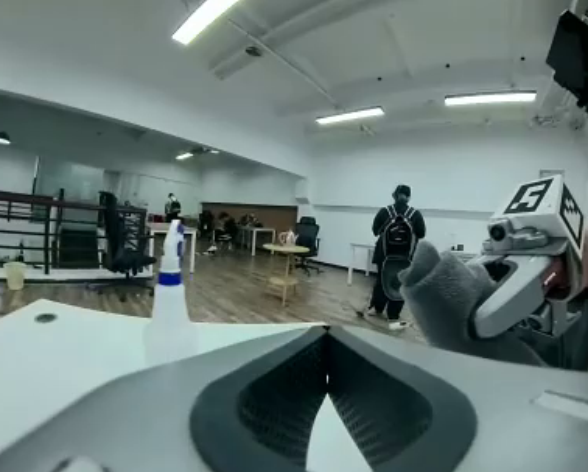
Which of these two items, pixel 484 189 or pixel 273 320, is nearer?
pixel 273 320

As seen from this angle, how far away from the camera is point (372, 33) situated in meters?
1.998

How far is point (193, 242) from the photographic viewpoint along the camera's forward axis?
12.117 ft

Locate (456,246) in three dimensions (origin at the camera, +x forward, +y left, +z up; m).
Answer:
(3.185, -2.546, -0.216)

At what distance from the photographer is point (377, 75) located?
108.10 inches

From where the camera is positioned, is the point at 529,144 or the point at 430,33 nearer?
the point at 430,33

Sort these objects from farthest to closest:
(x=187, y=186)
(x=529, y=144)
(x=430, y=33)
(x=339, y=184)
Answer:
1. (x=187, y=186)
2. (x=339, y=184)
3. (x=529, y=144)
4. (x=430, y=33)

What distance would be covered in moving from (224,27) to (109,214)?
2529 millimetres

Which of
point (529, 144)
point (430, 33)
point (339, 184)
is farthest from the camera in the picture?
point (339, 184)

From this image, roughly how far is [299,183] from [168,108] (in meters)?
3.076

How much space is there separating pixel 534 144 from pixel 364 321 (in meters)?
3.660

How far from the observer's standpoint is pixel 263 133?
4092 mm

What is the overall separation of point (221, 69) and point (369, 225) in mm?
3677

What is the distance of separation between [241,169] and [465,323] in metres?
5.988

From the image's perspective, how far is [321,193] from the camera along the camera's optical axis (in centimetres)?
490.6

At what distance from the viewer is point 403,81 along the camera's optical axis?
2.674 meters

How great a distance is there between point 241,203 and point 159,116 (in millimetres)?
3124

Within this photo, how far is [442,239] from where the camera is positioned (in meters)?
3.412

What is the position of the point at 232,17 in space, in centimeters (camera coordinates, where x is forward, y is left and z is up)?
(208.5, 80.8, 252.0)

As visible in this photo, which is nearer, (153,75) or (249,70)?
(153,75)

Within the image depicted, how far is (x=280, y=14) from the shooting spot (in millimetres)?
2001

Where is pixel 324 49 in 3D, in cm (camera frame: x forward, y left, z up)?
(241.3, -32.6, 235.0)

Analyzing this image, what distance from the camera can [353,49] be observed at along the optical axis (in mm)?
2318
